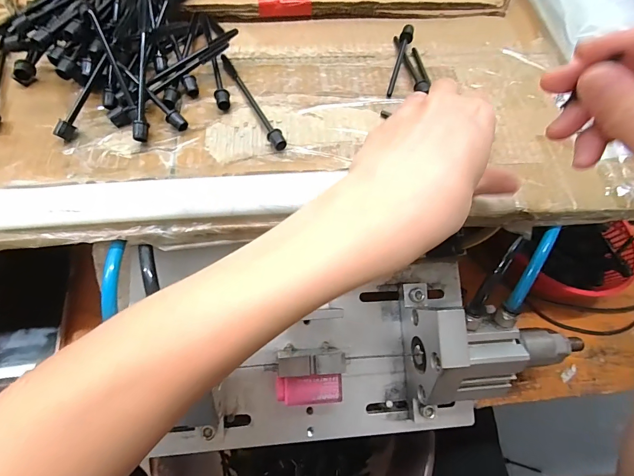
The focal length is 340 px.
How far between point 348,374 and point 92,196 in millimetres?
223

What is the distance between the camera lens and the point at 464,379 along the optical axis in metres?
0.23

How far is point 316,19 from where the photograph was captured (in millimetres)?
302

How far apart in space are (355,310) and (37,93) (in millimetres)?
292

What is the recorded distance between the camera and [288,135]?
0.804 feet

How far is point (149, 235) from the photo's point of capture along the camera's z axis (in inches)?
8.21

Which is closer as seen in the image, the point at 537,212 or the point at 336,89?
the point at 537,212

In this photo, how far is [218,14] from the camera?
0.949 feet

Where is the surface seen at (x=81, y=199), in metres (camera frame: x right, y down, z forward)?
(-0.137, -0.023, 0.200)

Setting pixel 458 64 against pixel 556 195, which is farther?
pixel 458 64

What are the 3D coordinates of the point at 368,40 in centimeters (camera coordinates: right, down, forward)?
(4.4, -16.9, 29.4)

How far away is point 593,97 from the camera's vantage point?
0.14 meters

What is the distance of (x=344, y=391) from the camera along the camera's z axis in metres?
0.28

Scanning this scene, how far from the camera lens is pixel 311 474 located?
1.378 feet

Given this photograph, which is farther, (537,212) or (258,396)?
(258,396)

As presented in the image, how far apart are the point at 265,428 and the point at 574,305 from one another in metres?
0.33

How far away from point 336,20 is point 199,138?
17.1 centimetres

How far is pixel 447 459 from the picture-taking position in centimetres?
43.2

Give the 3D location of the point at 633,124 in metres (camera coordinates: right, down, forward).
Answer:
(0.125, -0.045, 0.136)

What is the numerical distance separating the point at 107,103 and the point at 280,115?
0.12 meters

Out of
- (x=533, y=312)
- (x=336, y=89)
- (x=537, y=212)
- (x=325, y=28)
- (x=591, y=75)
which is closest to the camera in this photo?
(x=591, y=75)

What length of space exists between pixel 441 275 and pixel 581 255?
0.15m

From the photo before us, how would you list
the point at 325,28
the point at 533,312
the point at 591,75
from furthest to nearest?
the point at 533,312, the point at 325,28, the point at 591,75
